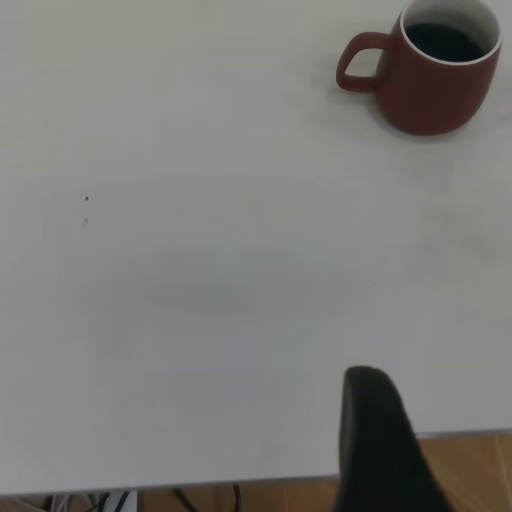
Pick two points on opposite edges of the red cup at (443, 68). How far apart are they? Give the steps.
Physical size ≈ 9.4 cm
Endpoints: (391, 31), (484, 97)
Apparent size = √((484 - 391)² + (97 - 31)²) = 114 px
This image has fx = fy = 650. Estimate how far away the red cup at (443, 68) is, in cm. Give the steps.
Depth = focal length × physical size / apparent size = 650 × 9.4 / 114 = 53.6 cm
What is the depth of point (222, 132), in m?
0.57
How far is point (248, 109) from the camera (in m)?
0.58
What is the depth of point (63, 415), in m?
0.47
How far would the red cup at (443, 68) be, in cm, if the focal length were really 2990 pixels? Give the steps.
Depth = focal length × physical size / apparent size = 2990 × 9.4 / 114 = 246.5 cm
